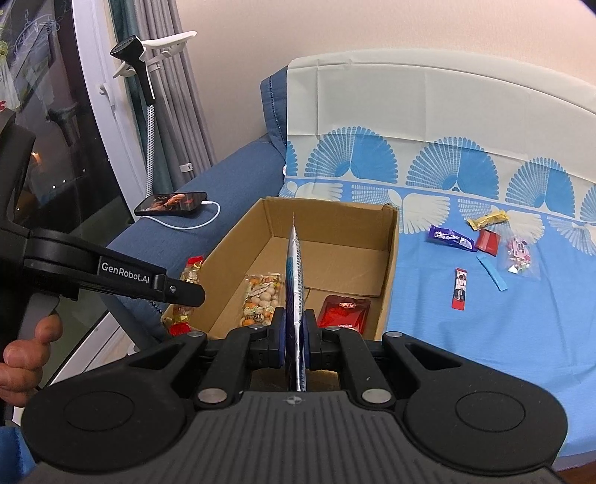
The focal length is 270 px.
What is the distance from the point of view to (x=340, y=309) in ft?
1.465

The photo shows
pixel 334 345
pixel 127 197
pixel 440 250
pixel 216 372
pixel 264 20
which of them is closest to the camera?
pixel 216 372

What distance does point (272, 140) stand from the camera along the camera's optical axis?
828mm

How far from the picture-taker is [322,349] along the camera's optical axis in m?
0.090

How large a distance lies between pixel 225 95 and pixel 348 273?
93.7cm

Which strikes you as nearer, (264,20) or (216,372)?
(216,372)

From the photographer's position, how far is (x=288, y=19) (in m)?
0.739

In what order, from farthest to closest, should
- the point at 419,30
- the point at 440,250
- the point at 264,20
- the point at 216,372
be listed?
the point at 264,20 → the point at 419,30 → the point at 440,250 → the point at 216,372

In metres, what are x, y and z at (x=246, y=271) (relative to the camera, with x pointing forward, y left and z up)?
(0.553, 0.098, -0.045)

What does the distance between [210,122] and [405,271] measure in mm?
1044

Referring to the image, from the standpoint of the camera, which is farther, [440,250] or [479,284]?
[440,250]

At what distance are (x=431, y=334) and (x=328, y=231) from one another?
0.956 ft

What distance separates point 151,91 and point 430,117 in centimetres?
85.2

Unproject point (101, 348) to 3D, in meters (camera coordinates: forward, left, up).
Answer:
(0.998, 0.888, -0.460)

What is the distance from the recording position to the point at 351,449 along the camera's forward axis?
0.132 feet

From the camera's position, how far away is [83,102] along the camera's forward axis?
0.809 m

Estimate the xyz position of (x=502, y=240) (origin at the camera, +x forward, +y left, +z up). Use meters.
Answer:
(0.538, -0.497, 0.019)

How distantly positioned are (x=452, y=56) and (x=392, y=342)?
2.662ft

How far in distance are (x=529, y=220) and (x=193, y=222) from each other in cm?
83.8

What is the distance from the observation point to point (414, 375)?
6.2cm

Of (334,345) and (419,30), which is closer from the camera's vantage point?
(334,345)

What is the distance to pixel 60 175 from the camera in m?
0.892

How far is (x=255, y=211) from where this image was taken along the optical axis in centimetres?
56.7
